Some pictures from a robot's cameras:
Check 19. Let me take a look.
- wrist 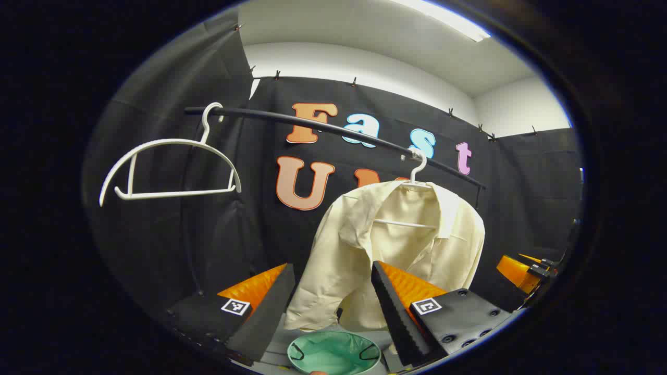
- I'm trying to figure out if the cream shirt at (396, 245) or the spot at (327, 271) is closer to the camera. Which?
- The cream shirt at (396, 245).
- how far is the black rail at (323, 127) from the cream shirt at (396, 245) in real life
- 31.2 centimeters.
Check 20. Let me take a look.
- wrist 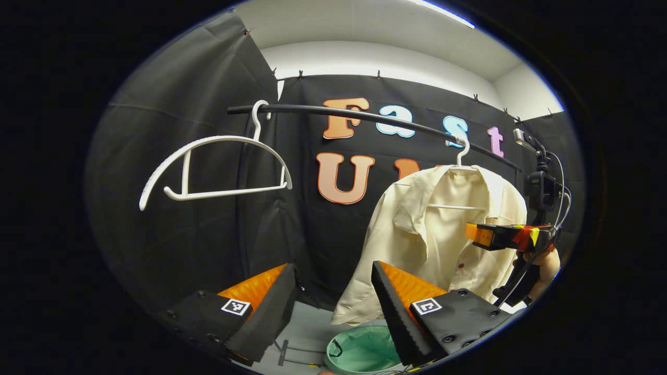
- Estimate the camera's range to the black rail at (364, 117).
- 27.4 centimeters.
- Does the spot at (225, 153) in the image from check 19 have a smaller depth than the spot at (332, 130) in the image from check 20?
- Yes.
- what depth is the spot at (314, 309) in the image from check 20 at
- 100.5 centimeters.
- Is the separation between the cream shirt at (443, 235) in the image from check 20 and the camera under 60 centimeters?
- Yes.
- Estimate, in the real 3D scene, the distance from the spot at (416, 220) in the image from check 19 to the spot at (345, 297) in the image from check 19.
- 33.0 centimeters.
